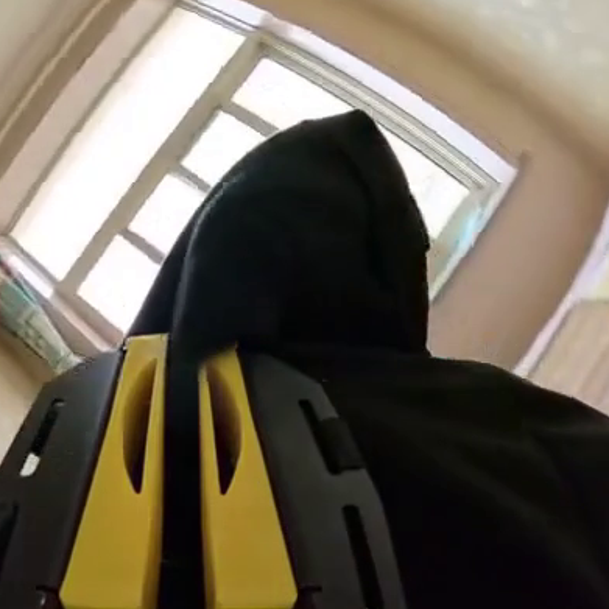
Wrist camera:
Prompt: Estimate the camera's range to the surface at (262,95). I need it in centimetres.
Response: 209.1 centimetres.

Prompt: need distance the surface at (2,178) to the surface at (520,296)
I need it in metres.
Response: 2.603 metres.

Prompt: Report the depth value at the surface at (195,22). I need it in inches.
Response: 84.7 inches.

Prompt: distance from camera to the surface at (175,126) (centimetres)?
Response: 210.6 centimetres.

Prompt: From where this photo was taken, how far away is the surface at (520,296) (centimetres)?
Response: 170.2 centimetres.

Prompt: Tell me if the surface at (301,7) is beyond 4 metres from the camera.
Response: No.

